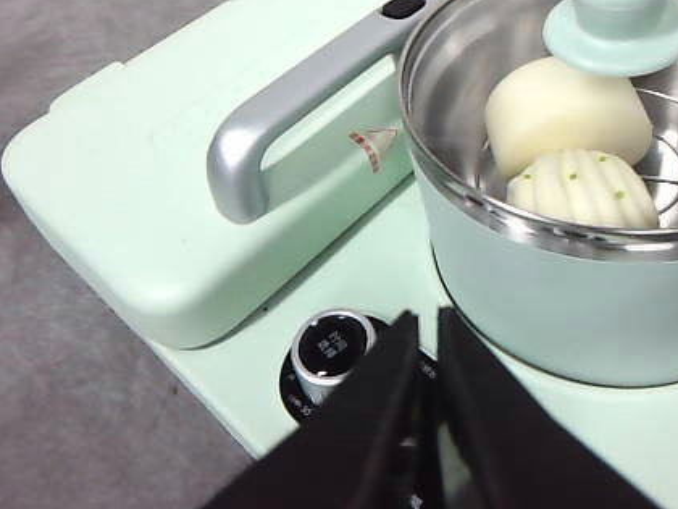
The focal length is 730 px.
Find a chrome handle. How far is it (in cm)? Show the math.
Location: (301, 105)
Opposite edges: (215, 202), (372, 11)
Span in pixels = sqrt((372 - 215)^2 + (202 - 11)^2) = 247 px
True span: about 11.1 cm
Depth = focal length * true span / span in pixels = 730 * 11.1 / 247 = 32.8 cm
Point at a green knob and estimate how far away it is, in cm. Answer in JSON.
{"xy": [620, 0], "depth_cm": 22.8}
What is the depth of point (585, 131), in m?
0.280
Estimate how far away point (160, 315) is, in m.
0.291
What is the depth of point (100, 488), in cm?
32.6
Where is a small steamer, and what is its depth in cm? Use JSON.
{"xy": [630, 260], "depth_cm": 21.5}
